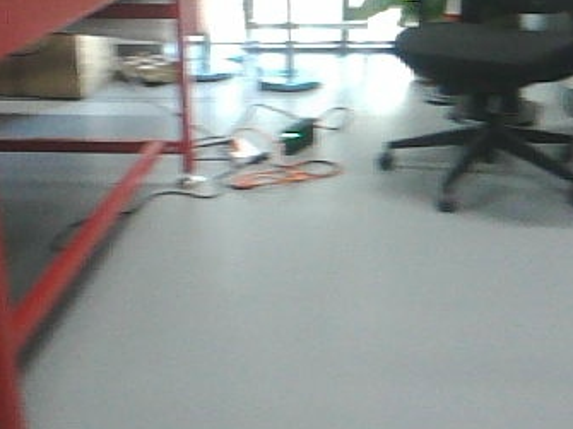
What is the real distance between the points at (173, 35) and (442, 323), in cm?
124.2
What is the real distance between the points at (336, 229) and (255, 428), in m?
0.897
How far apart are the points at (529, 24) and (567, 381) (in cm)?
136.4
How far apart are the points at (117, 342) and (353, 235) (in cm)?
82.0
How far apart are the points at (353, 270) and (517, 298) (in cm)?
43.0
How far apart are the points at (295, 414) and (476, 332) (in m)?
0.501
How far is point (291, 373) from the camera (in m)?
1.758
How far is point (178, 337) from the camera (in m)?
1.856
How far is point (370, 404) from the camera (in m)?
1.630
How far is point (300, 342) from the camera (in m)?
1.871
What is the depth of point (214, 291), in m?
2.076
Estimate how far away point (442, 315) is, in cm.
190.7
